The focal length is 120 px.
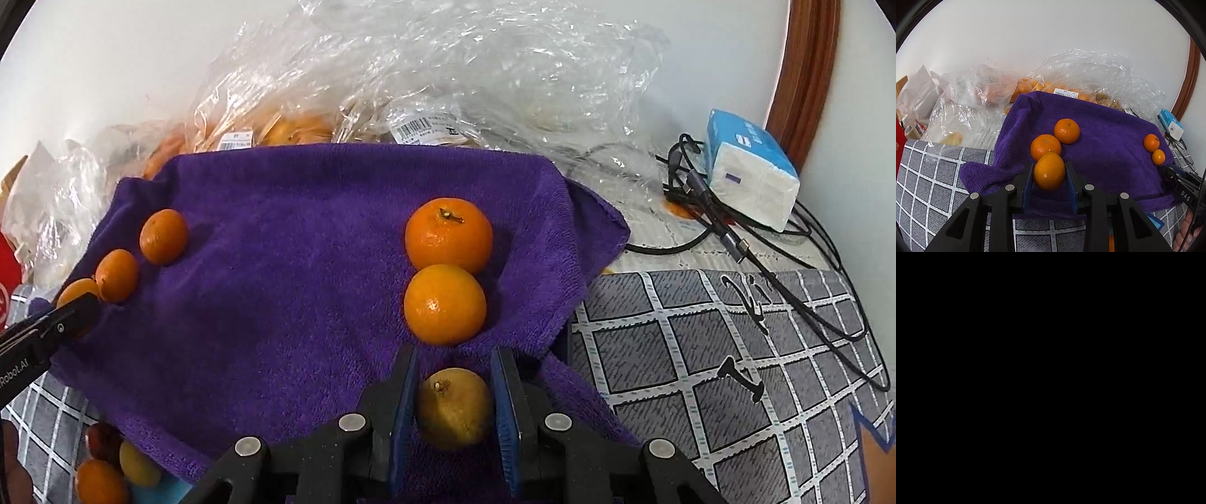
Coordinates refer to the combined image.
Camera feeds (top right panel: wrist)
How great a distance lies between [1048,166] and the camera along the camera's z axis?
0.103 meters

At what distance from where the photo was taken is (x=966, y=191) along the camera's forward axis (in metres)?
0.109

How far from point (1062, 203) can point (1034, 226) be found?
1.81 inches

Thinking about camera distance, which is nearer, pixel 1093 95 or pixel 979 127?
pixel 979 127

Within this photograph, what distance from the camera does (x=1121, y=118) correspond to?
0.776 feet

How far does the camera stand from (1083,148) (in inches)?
7.24

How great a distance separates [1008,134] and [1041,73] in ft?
0.634

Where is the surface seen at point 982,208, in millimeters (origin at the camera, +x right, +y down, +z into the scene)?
(-44, 50, 59)

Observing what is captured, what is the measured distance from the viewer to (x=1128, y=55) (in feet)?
0.853

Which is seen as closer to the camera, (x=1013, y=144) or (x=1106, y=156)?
(x=1013, y=144)

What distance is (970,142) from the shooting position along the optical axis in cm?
16.1

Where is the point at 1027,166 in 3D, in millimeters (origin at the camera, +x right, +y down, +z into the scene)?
(-20, 29, 107)

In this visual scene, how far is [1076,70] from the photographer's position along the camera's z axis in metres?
0.275

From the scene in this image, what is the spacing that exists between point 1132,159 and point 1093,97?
0.176m

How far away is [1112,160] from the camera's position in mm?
172

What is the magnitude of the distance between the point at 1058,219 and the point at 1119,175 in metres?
0.113
